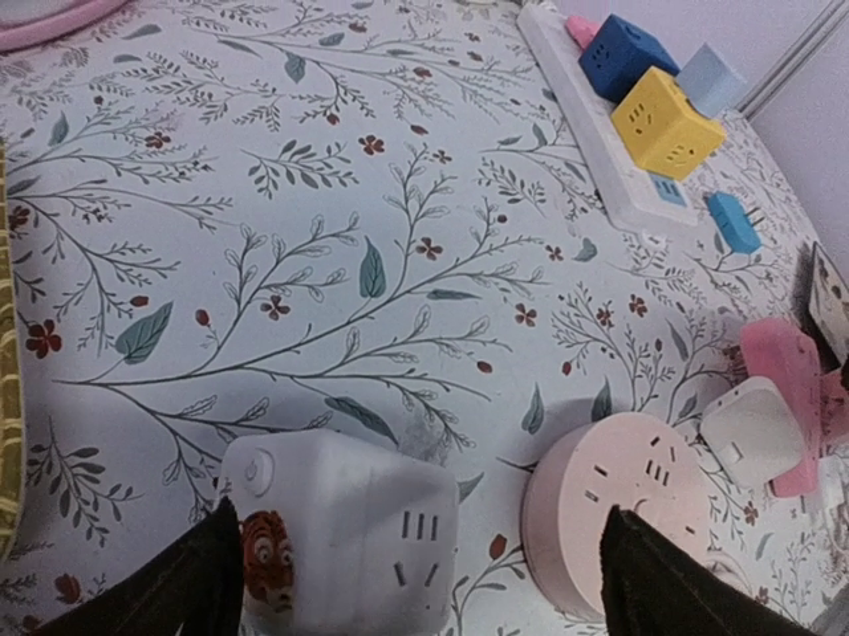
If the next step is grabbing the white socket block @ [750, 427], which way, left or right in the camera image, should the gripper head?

right

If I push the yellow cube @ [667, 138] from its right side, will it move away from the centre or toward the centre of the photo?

toward the centre

